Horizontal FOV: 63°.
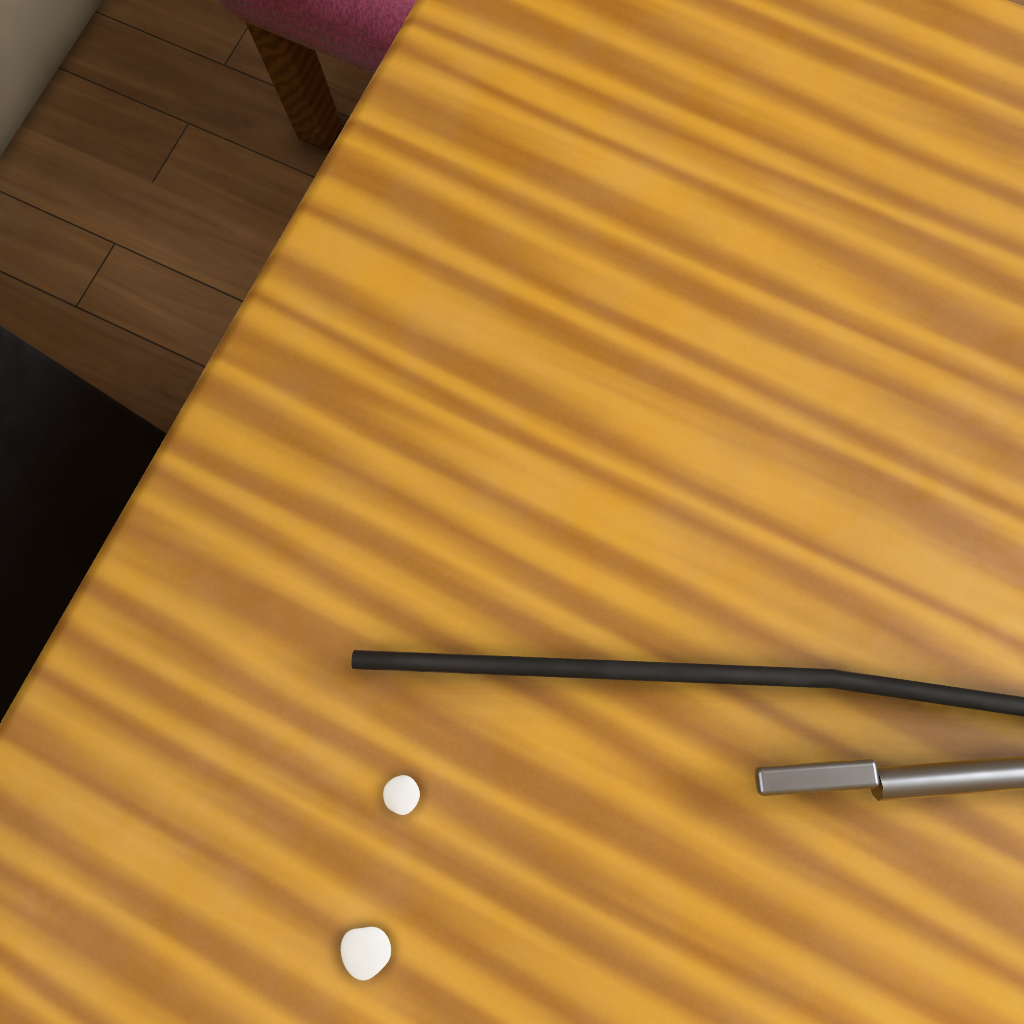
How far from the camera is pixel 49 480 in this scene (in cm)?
83.8

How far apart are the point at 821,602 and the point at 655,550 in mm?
94

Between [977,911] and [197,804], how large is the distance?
0.41 metres

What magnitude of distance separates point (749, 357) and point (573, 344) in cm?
10.3

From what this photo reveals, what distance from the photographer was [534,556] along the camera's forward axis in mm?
464

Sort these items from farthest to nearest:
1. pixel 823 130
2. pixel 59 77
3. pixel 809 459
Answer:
1. pixel 59 77
2. pixel 823 130
3. pixel 809 459

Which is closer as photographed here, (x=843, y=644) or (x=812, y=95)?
(x=843, y=644)

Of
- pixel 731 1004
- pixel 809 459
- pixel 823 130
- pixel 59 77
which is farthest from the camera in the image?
pixel 59 77

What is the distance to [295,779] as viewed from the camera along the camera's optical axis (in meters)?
0.45

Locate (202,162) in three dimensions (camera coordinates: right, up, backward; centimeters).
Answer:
(-50.8, 57.4, -135.7)

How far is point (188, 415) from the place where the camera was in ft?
1.60

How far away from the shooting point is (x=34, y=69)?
136.2 centimetres

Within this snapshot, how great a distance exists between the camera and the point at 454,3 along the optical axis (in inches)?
21.12

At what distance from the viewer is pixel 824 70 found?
1.697 ft

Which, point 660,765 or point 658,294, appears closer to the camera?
point 660,765

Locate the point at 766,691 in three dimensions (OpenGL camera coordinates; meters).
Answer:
(0.137, -0.097, -0.445)

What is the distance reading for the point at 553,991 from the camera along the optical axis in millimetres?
420

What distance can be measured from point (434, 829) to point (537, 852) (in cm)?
5.6

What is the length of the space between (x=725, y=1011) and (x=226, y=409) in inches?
16.63

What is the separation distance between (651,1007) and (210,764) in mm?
262

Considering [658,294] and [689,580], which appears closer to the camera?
[689,580]

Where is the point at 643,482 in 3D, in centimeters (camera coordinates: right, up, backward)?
(7.5, 1.7, -47.0)

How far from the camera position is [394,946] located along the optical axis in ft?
1.40
